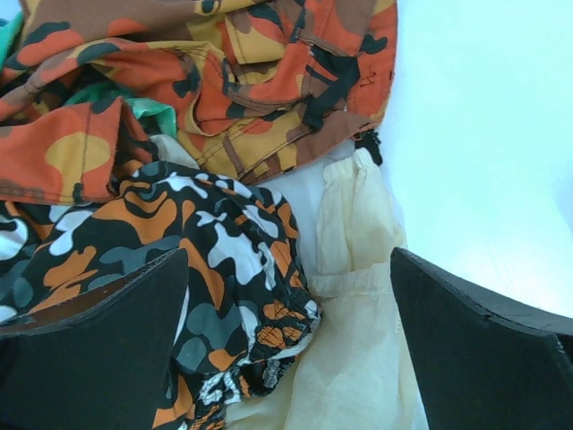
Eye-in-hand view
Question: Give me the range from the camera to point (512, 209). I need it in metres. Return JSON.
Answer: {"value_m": 0.267}

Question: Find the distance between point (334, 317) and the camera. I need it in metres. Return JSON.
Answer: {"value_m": 0.265}

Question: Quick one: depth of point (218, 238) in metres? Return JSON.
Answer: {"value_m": 0.243}

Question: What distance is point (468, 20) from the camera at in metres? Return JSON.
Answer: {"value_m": 0.303}

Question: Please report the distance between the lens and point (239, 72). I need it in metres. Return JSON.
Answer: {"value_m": 0.336}

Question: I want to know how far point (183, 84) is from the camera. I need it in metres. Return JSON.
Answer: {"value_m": 0.345}

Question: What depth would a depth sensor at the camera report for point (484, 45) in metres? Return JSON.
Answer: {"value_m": 0.294}

